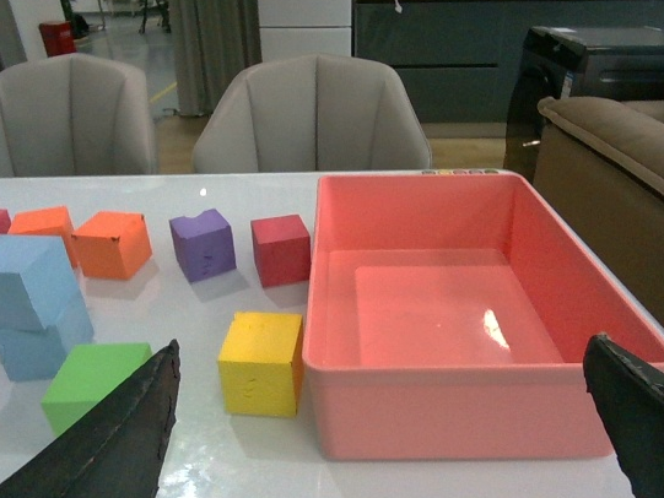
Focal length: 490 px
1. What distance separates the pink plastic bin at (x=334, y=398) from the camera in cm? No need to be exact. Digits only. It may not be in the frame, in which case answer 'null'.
33
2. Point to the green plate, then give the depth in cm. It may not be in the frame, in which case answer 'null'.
null
